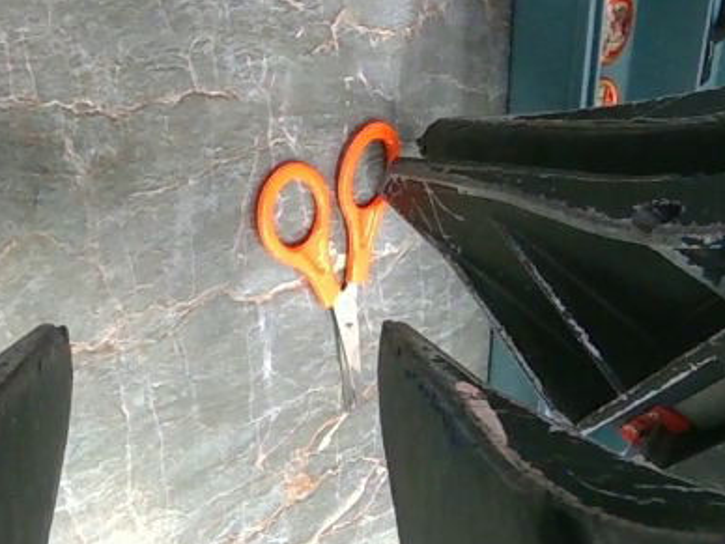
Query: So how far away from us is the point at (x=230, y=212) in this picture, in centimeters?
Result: About 19.5 centimeters
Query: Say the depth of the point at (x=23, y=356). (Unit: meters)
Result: About 0.116 meters
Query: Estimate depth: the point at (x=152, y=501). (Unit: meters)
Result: About 0.209 meters
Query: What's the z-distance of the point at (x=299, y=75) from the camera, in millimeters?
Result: About 196 millimeters
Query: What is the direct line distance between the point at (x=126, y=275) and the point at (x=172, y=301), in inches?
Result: About 0.6 inches
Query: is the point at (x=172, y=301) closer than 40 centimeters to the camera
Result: Yep
